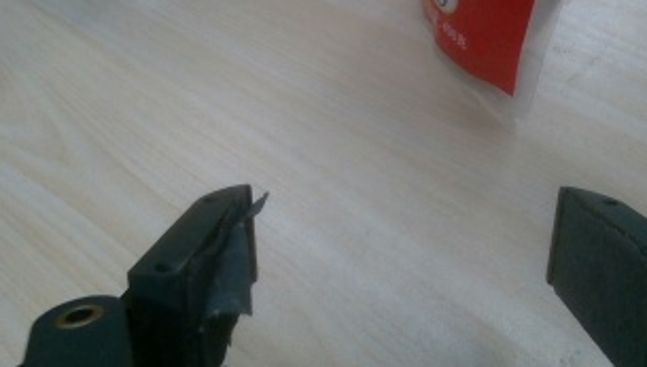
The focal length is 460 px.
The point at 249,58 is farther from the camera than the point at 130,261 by 2 inches.
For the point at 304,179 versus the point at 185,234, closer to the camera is the point at 185,234.
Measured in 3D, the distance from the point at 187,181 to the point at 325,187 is 2 inches.
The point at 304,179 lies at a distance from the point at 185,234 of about 4 inches.
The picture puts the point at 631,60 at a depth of 7 inches.
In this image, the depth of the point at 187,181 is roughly 7 inches.
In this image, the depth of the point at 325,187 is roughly 6 inches.
